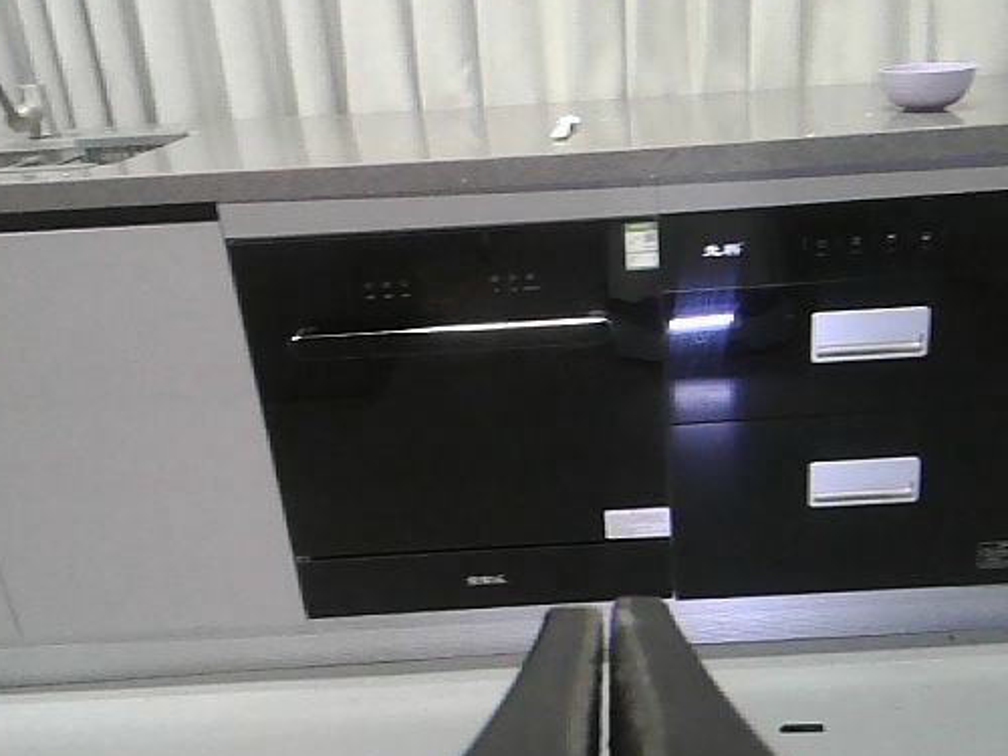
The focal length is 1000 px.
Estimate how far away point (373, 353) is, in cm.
138.6
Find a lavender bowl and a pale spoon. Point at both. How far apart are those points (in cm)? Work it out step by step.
Lavender bowl: pixel (930, 85), depth ≈ 137.5 cm
Pale spoon: pixel (567, 126), depth ≈ 147.1 cm
Difference across the image ≈ 50.0 cm
Depth difference = 147.1 - 137.5 = 9.6 cm
Distance = √(difference across the image² + depth difference²) = √(50.0² + 9.6²) = 50.9 cm
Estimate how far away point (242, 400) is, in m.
1.420
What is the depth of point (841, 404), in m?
1.474
